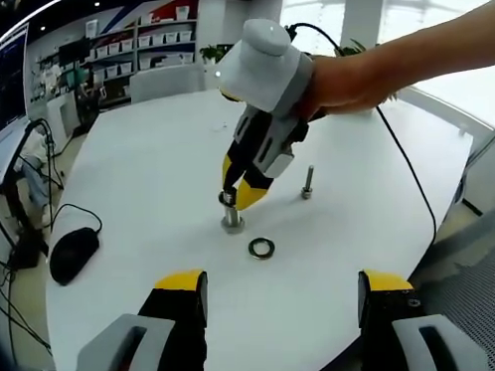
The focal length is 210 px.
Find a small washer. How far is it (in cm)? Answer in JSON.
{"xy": [267, 256], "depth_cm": 26.2}
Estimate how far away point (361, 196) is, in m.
0.39
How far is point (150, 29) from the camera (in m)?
2.94
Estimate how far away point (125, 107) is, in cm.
81.9
